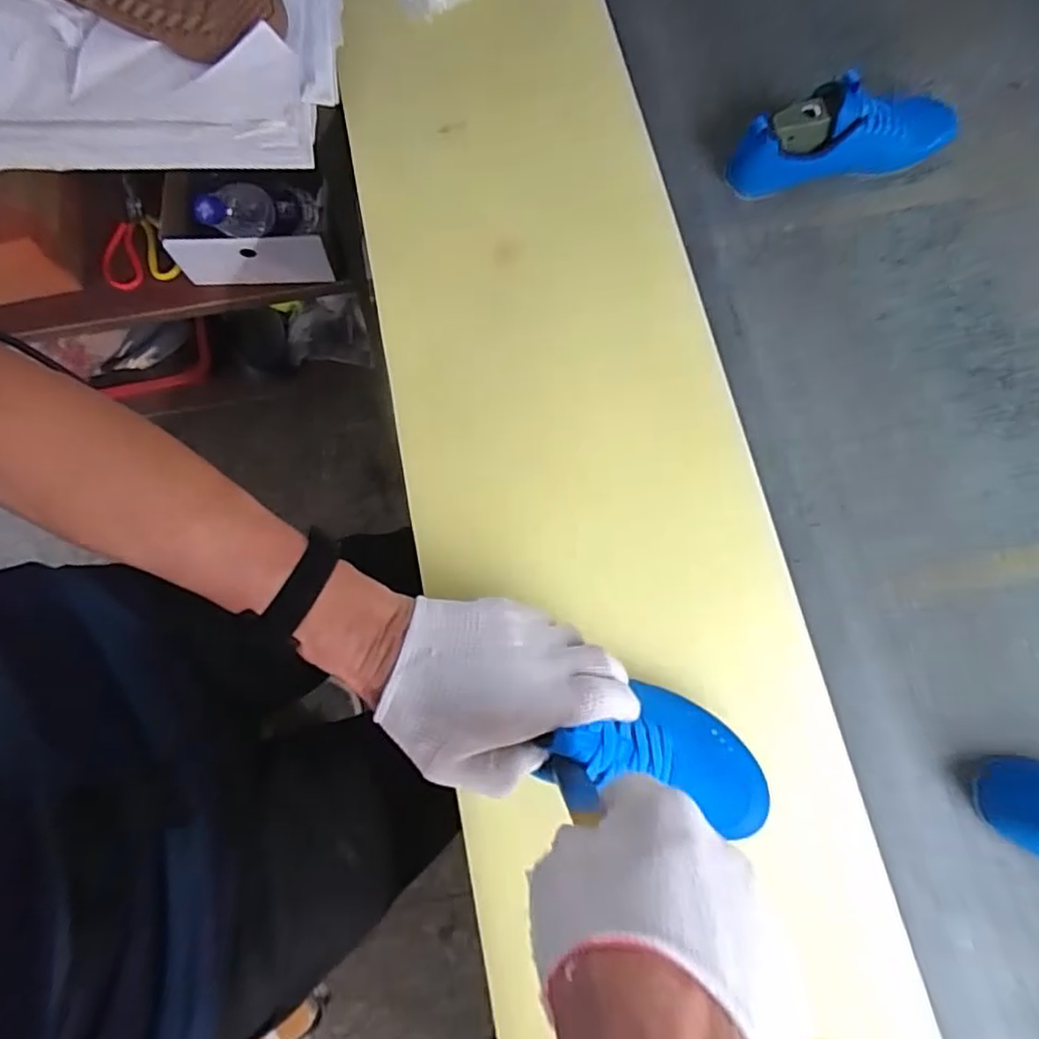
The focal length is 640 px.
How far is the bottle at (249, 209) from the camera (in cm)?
77.2
